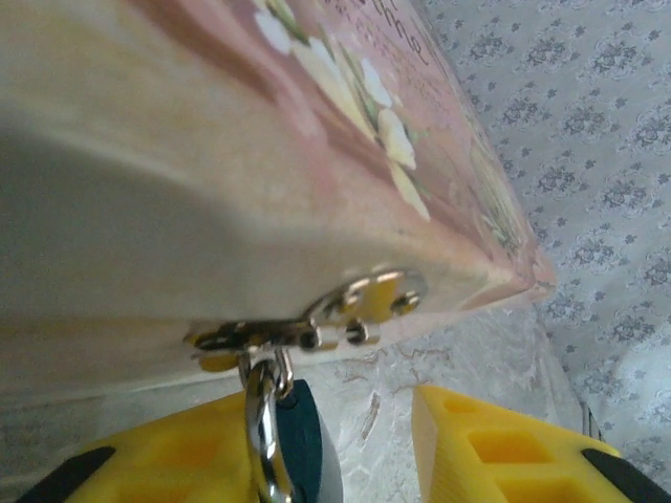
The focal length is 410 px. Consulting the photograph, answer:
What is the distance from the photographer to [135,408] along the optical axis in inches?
3.85

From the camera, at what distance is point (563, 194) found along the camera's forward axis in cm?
59.1

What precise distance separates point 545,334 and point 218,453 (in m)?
0.58

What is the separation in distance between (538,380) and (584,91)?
1.346ft

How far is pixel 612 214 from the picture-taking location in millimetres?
563

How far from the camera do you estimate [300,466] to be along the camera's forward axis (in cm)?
8.1

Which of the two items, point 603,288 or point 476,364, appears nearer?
point 476,364

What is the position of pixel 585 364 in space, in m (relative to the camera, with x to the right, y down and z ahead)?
(0.355, 0.162, 0.590)

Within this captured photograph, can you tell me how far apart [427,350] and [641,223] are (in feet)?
1.57

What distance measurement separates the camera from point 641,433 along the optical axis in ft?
1.84

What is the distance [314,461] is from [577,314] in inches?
24.39

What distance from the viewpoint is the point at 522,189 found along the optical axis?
0.62 meters

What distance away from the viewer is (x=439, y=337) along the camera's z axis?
0.26 metres

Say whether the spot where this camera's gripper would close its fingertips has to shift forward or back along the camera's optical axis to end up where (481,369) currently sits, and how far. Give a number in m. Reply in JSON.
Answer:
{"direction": "forward", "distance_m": 0.209}

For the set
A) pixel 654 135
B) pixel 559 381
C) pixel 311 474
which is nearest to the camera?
pixel 311 474

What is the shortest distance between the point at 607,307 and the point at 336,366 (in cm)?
55.5

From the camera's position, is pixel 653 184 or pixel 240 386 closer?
pixel 240 386

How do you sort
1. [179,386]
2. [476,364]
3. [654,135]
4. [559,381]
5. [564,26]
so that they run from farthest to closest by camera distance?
[564,26] > [654,135] > [559,381] > [476,364] > [179,386]

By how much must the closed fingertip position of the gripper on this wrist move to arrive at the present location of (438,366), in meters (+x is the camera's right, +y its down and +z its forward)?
(0.057, 0.033, 0.151)

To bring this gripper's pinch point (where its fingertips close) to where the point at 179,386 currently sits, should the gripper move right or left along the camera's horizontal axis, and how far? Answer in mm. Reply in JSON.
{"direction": "left", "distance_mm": 44}

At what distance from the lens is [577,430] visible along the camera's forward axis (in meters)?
0.47

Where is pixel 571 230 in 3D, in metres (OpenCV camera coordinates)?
(0.333, -0.032, 0.588)

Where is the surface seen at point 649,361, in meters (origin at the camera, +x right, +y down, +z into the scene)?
(0.419, 0.148, 0.552)

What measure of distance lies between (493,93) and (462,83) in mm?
52

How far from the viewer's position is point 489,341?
34.4 centimetres

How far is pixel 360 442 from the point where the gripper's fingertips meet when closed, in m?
0.08

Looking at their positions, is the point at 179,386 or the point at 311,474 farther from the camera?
the point at 179,386
